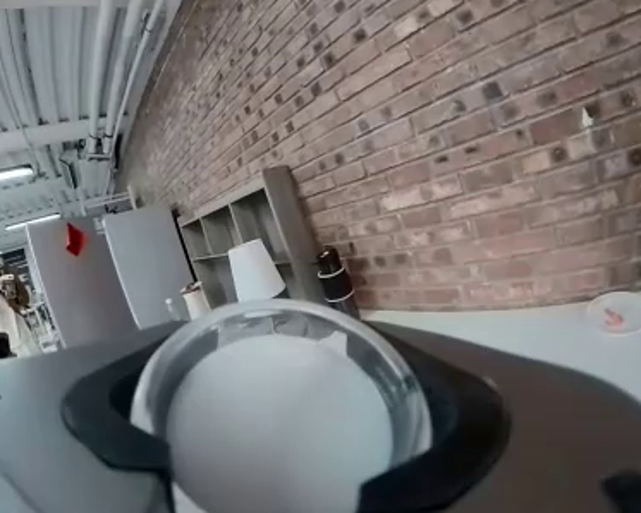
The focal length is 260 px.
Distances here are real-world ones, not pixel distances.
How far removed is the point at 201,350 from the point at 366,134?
0.718 meters

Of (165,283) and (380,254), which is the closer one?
(380,254)

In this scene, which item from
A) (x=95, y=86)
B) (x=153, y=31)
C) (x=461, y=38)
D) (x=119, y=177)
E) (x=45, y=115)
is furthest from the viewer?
(x=119, y=177)

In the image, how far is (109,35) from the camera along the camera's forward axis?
835mm

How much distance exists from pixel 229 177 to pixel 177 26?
104.6 cm

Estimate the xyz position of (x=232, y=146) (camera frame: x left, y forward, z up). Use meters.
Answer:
(0.400, 1.074, 0.503)

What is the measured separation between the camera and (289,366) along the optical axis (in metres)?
0.112

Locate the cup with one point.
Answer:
[277,440]

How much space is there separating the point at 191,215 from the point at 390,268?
103.2 cm

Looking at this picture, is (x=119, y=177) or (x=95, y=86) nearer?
(x=95, y=86)

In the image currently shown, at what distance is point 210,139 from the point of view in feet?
3.832

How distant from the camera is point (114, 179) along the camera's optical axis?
10.172 ft

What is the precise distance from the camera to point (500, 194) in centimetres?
54.7

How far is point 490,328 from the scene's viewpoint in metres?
0.607

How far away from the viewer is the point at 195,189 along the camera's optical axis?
1.474m

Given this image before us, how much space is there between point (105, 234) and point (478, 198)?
192.6cm

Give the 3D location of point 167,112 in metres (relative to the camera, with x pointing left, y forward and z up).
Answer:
(1.041, 1.393, 0.966)

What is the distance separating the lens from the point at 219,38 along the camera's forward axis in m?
0.855
